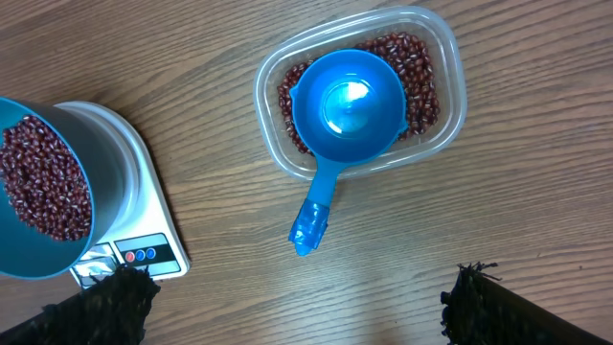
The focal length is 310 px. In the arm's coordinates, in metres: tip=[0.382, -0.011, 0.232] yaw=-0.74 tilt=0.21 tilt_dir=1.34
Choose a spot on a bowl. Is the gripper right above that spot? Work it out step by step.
Bowl: at (335, 36)
Going straight down, the gripper lands at: (326, 166)
Gap right in the image ≈ 0.005 m
Gap up in the image ≈ 0.098 m
Image right, in the arm's axes = (cos(yaw), sin(yaw)) = (cos(-0.74), sin(-0.74)) = (0.738, -0.674)
Image up, in the arm's axes = (-sin(yaw), cos(yaw)) = (0.674, 0.738)
Move = gap right × image right + gap up × image up = 0.005 × (0.738, -0.674) + 0.098 × (0.674, 0.738) = (0.070, 0.069) m
Target = tip + move = (0.382, -0.011) + (0.070, 0.069) = (0.452, 0.058) m
Length of the move = √(0.070² + 0.069²) = 0.098 m
Lined up (within 0.02 m)? 0.098 ≥ 0.02, so no
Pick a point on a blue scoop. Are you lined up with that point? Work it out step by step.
Blue scoop: at (348, 92)
Going straight down, the gripper lands at: (326, 166)
Gap right in the image ≈ 0.016 m
Gap up in the image ≈ 0.058 m
Image right, in the arm's axes = (cos(yaw), sin(yaw)) = (cos(-0.74), sin(-0.74)) = (0.738, -0.674)
Image up, in the arm's axes = (-sin(yaw), cos(yaw)) = (0.674, 0.738)
Move = gap right × image right + gap up × image up = 0.016 × (0.738, -0.674) + 0.058 × (0.674, 0.738) = (0.051, 0.032) m
Target = tip + move = (0.382, -0.011) + (0.051, 0.032) = (0.433, 0.021) m
Length of the move = √(0.051² + 0.032²) = 0.060 m
Lined up (within 0.02 m)? 0.060 ≥ 0.02, so no
